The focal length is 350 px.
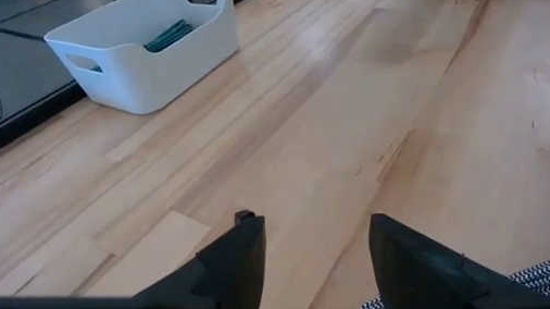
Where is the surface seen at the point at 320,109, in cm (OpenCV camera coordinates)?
(4.6, -4.5, 35.5)

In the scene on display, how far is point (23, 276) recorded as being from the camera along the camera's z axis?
25.9cm

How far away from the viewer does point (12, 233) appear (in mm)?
296

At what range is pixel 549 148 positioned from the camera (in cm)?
26.4

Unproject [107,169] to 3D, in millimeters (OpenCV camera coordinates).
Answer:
(-159, 14, 340)

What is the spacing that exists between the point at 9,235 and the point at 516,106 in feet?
1.481

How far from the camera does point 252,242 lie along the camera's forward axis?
0.272 feet

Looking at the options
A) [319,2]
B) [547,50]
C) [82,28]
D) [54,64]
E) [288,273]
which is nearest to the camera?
[288,273]

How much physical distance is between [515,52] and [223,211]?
355 mm

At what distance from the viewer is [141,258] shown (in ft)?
0.828

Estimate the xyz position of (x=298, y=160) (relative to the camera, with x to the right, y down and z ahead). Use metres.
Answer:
(0.020, 0.005, 0.303)

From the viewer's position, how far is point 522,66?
13.87 inches

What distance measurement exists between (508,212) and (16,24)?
15.274 feet

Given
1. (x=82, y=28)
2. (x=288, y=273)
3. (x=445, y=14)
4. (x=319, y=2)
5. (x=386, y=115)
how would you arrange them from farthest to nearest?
(x=319, y=2) → (x=445, y=14) → (x=82, y=28) → (x=386, y=115) → (x=288, y=273)

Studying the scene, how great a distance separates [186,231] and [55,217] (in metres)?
0.124

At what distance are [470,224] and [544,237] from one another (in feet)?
0.139

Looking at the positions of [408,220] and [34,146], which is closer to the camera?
[408,220]

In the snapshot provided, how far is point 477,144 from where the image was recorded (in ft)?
0.920

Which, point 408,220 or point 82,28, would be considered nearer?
point 408,220

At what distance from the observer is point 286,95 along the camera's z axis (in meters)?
0.387

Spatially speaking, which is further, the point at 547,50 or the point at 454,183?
the point at 547,50

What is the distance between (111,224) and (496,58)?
41.3cm

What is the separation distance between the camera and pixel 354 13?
0.528 m
